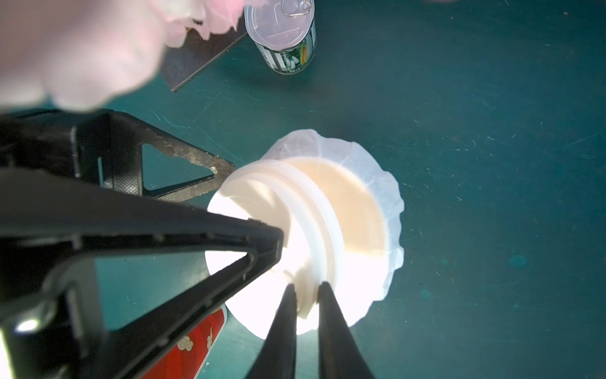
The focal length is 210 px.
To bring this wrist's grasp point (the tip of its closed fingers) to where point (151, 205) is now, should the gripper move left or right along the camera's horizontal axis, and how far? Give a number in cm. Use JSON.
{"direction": "left", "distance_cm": 4.2}

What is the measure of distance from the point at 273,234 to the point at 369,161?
68 mm

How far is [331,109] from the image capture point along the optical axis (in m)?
0.285

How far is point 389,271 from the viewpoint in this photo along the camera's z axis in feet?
0.395

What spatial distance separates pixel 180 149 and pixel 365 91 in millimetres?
233

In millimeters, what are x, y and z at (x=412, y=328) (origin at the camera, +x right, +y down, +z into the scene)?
(148, 184, 285)

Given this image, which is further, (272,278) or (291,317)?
(272,278)

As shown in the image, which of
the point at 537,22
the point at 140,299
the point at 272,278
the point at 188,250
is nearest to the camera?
the point at 188,250

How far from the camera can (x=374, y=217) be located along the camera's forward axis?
116mm

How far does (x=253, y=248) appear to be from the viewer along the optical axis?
82 mm

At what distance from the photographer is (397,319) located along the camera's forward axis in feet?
0.939

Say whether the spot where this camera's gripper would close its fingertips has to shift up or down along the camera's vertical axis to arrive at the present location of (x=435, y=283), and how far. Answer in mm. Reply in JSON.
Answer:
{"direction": "down", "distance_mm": 74}

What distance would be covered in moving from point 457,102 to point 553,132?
11.7 centimetres

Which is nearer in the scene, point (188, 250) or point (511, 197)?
point (188, 250)

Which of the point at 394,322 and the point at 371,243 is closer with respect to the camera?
the point at 371,243

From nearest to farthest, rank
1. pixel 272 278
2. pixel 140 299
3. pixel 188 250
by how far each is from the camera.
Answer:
pixel 188 250
pixel 272 278
pixel 140 299

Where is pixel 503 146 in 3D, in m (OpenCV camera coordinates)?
(0.251, -0.041, 0.265)

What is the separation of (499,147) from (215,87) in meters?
0.380

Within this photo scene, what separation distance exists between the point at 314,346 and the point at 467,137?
1.090 feet

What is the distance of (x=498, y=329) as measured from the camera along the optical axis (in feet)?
0.902

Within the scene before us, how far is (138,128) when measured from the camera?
0.130m

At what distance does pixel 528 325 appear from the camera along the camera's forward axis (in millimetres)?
271

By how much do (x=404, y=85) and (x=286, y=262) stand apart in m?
0.270

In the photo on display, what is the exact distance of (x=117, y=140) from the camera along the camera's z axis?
0.427ft

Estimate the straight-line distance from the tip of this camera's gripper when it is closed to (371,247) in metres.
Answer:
0.047

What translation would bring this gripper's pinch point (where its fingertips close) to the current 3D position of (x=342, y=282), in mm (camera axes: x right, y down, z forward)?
(21, -1, 17)

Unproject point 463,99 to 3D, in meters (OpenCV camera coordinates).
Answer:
(0.203, -0.097, 0.268)
